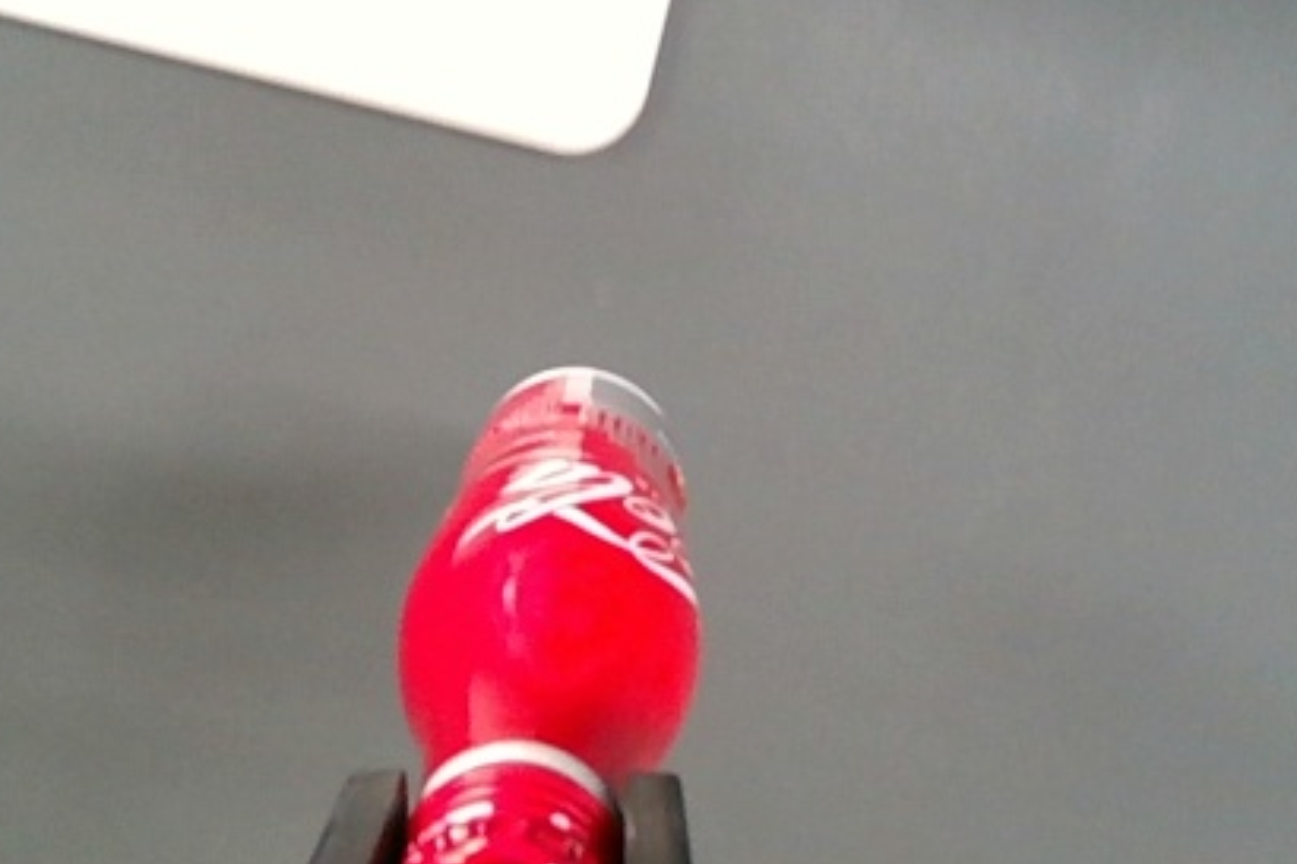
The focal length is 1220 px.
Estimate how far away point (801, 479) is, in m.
0.568
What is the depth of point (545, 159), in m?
0.537
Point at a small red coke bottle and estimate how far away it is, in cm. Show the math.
Pixel: (548, 640)
Edge pixels: (405, 702), (683, 709)
Size in the image = √((683 − 405)² + (709 − 702)²) = 278 px
Actual size ≈ 4.1 cm
Distance = focal length × actual size / size in the image = 1220 × 4.1 / 278 = 18.0 cm
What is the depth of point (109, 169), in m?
0.534
